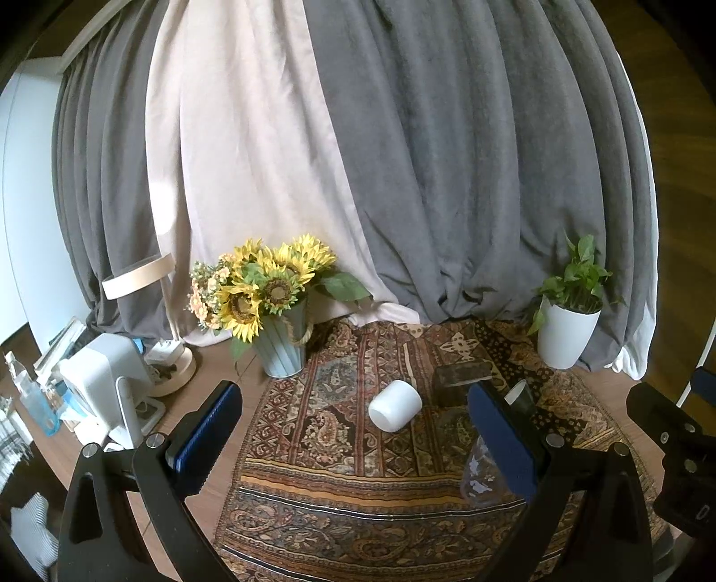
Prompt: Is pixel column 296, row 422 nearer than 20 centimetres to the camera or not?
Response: No

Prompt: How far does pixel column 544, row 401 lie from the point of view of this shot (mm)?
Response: 401

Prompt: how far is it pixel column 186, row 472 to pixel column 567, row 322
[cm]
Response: 57.6

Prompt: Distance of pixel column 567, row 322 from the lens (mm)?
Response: 409

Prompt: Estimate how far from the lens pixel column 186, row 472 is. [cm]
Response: 6.2

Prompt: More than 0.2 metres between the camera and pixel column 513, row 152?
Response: Yes

